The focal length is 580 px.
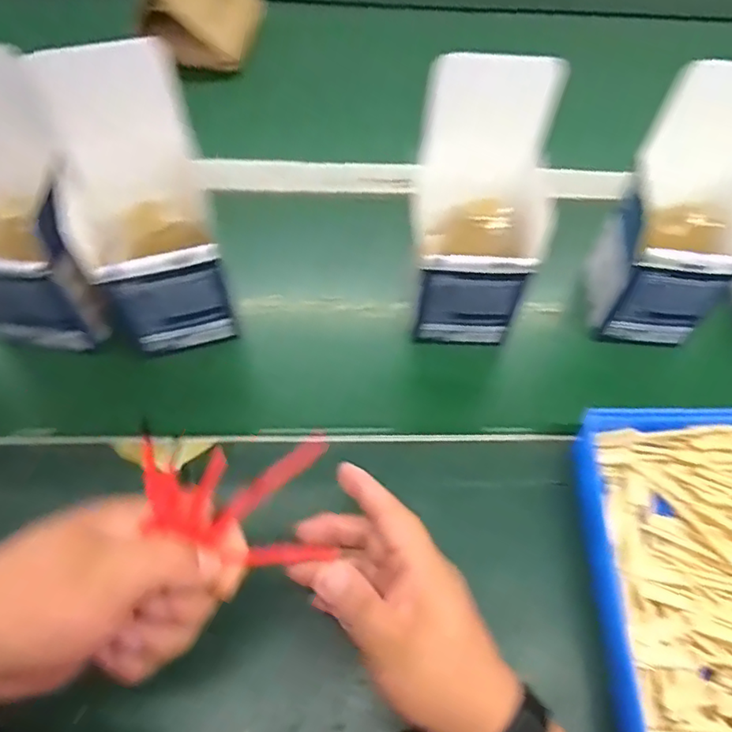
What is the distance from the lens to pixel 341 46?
0.74 metres

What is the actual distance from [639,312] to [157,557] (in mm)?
395

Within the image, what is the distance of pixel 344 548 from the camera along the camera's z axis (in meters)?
0.34

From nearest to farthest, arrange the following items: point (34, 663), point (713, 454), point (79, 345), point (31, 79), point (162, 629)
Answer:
point (34, 663) → point (162, 629) → point (31, 79) → point (713, 454) → point (79, 345)

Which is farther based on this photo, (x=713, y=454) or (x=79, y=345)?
(x=79, y=345)

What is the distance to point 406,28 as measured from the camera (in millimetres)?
766

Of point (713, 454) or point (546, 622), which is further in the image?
point (713, 454)

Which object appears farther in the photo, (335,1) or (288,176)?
(335,1)

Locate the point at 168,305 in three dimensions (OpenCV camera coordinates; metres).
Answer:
(-0.140, -0.038, 0.435)

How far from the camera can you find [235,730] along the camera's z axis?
1.078 ft

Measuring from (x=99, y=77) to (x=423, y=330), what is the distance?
26.6cm

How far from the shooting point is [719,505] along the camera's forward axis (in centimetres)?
37.8

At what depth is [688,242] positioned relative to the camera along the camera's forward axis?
0.45 meters

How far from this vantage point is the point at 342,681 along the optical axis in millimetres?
342

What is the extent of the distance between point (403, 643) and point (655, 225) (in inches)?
14.48

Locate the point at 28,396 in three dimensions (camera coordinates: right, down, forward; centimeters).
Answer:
(-32.3, 3.6, 57.7)

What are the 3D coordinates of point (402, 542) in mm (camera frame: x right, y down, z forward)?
(21, 98, 301)

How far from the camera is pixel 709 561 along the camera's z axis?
36.0cm

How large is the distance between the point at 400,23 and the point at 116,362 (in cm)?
52.2

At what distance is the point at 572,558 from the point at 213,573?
252mm

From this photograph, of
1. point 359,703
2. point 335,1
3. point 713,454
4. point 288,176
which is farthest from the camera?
point 335,1

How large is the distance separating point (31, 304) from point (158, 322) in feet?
0.30

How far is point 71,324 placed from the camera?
1.510 ft
